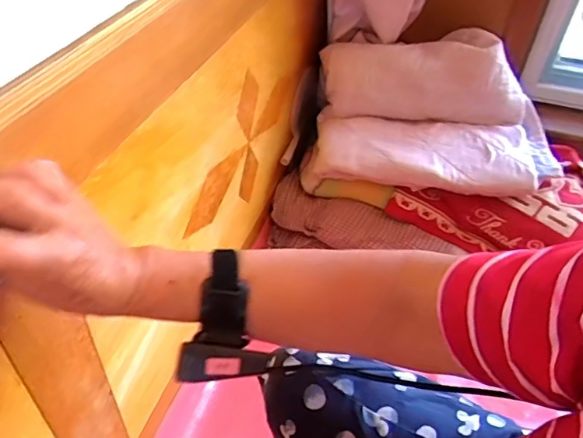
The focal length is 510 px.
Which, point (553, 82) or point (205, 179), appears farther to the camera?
point (553, 82)

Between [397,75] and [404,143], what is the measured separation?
0.477 feet

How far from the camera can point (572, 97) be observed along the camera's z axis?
1337 mm

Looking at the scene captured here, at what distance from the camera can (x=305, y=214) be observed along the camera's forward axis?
1.149 metres

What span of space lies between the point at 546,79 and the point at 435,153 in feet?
1.518

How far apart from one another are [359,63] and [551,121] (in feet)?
1.969

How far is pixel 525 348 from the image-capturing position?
0.289 meters

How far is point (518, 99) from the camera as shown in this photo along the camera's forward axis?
1199mm

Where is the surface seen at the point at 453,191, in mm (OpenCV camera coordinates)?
(351, -60, 1106)

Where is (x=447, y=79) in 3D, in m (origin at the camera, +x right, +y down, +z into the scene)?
(0.338, -0.304, 1.109)

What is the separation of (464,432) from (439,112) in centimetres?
85.9

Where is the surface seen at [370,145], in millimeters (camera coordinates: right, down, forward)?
(170, -159, 1104)

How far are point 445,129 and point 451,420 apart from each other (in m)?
0.813

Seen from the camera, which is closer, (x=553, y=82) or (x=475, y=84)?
(x=475, y=84)

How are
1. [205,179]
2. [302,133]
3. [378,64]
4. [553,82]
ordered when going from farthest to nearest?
1. [553,82]
2. [302,133]
3. [378,64]
4. [205,179]

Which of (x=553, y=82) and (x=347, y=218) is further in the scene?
(x=553, y=82)

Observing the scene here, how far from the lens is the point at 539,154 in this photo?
1153mm

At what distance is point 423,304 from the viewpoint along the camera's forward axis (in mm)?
388

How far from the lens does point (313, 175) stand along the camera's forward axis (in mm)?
1135

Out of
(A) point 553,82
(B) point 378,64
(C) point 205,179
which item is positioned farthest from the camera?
(A) point 553,82

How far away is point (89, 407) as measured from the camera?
1.824ft

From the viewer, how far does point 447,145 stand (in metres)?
1.110

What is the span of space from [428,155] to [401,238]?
0.195m
